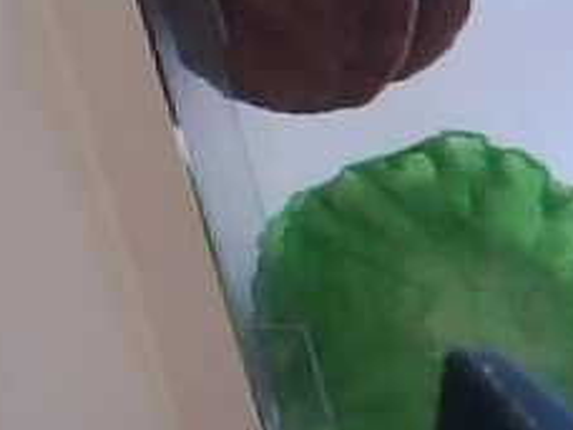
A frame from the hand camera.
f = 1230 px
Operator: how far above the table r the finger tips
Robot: The drop is 16.8 centimetres.
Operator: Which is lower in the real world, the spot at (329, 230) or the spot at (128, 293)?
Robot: The spot at (128, 293) is lower.
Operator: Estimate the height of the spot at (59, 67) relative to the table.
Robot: It's 0.0 centimetres up.
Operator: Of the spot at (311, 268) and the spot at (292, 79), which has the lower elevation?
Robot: The spot at (311, 268) is lower.
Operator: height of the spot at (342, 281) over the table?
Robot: It's 3.3 centimetres up.
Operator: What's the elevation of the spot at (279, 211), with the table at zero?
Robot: It's 1.7 centimetres up.
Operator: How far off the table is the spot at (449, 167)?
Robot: Its height is 7.5 centimetres.
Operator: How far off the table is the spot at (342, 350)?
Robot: It's 2.7 centimetres up.
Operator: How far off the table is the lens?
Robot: It's 25.3 centimetres up.
